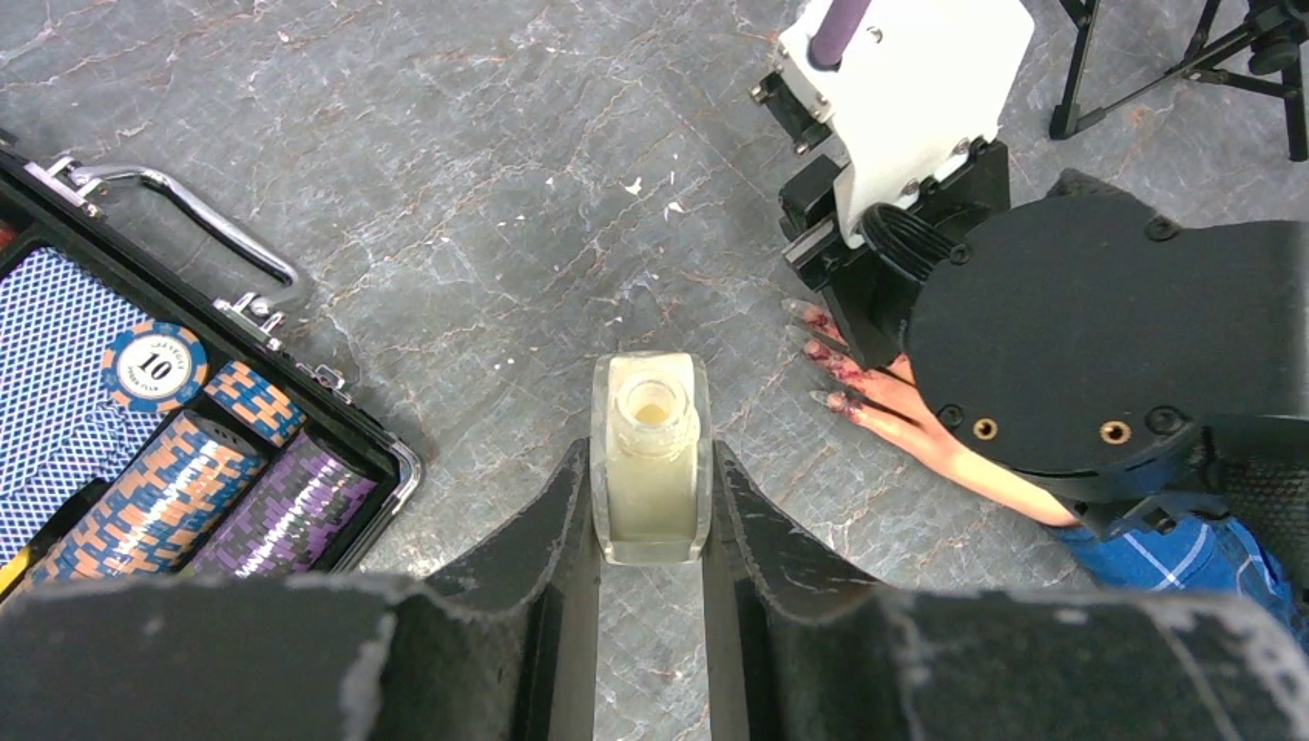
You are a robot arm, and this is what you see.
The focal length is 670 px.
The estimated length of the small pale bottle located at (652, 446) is 4.1 centimetres.
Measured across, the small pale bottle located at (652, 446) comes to 2.2 centimetres.
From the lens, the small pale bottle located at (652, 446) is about 12.0 centimetres away.
